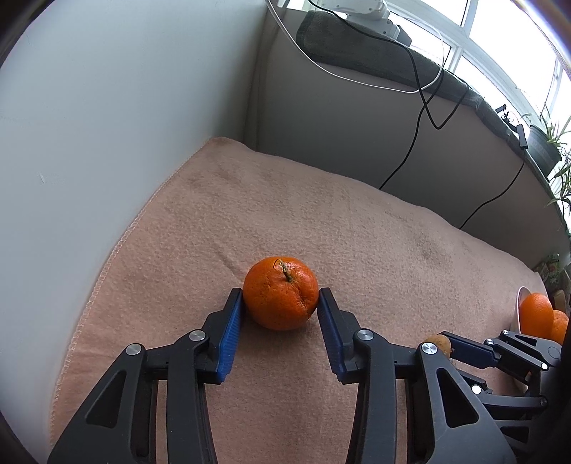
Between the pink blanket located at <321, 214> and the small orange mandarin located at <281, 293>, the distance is 10 cm.
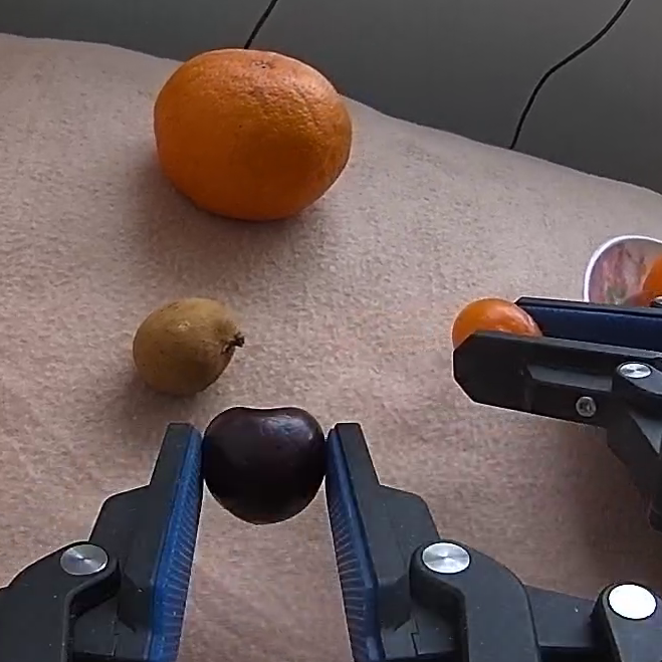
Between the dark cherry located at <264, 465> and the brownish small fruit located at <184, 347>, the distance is 6 cm.
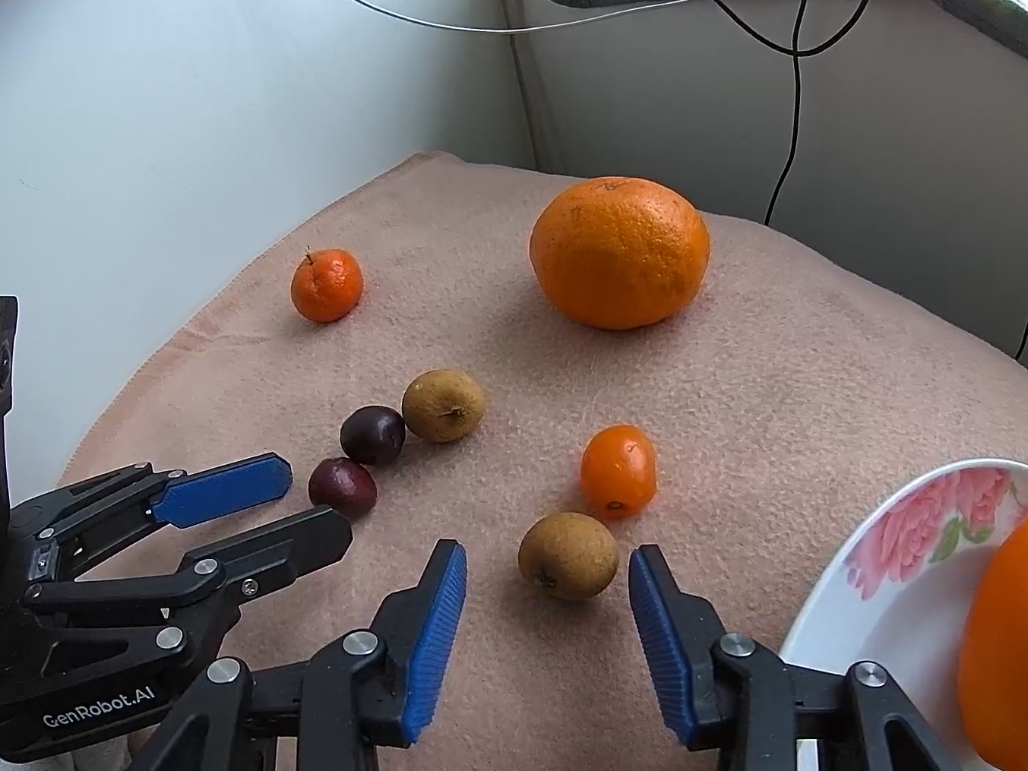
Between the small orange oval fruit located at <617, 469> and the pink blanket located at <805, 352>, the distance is 10 cm.
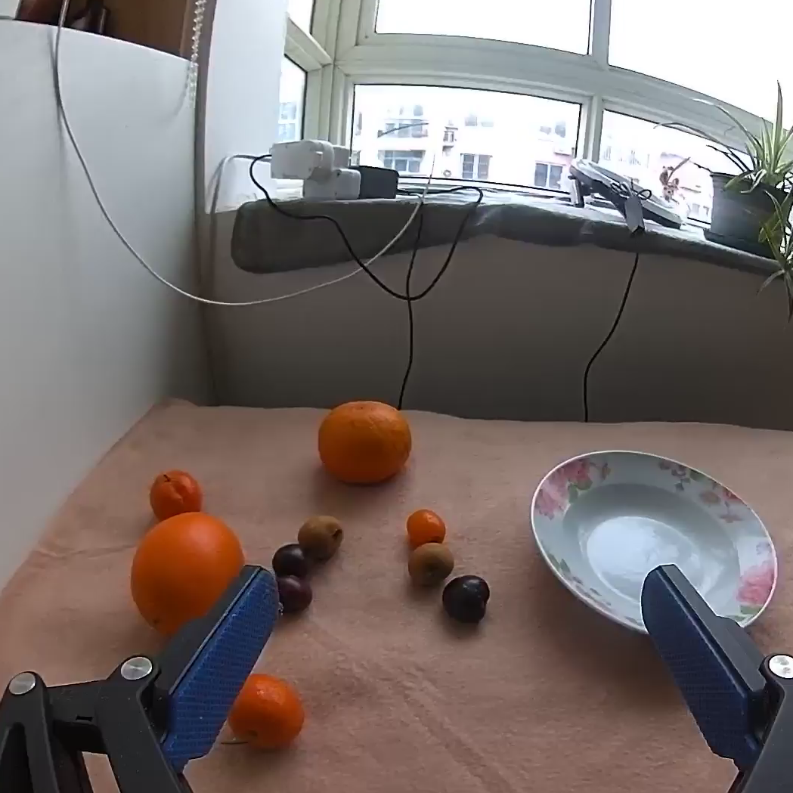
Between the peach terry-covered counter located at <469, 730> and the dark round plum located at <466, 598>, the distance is 8 cm.
